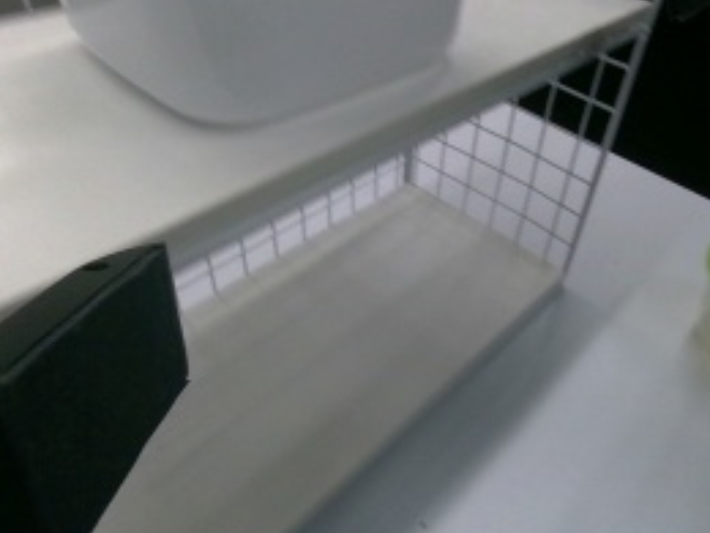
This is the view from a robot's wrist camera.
Guess how far the container @ (247, 25) is from the lens. Answer in mm. Just the number. Answer: 160
Guess how far pixel (290, 94) is from the lens. Answer in mm. Just the number. Answer: 180
Guess how far pixel (659, 326) is from the lens. Answer in mm. Just the number. Answer: 390
Guess how far pixel (443, 266) is from the lens. Answer in mm. Just the number. Answer: 412
Guess how far pixel (544, 517) is from the lens. Answer in mm. Just the number. Answer: 293
Guess how far pixel (430, 381) is from the lens. Answer in mm. Just the number. Answer: 339
Distance of pixel (206, 302) from the lens, in mm? Just the number. Answer: 386
Pixel (659, 326) to the container @ (247, 25), how far, in mm? Just the number. Answer: 347
